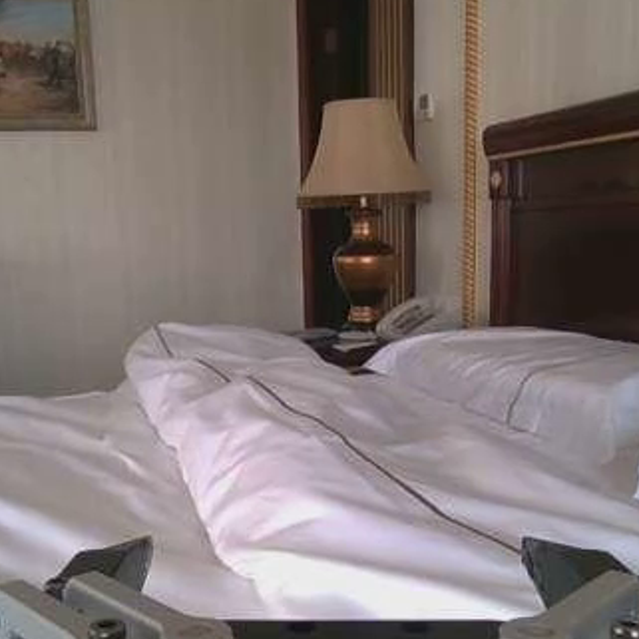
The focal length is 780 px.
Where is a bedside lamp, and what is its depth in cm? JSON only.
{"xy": [361, 164], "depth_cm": 235.2}
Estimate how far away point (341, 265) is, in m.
2.498
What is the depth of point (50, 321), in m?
3.443
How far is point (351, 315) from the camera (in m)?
2.563
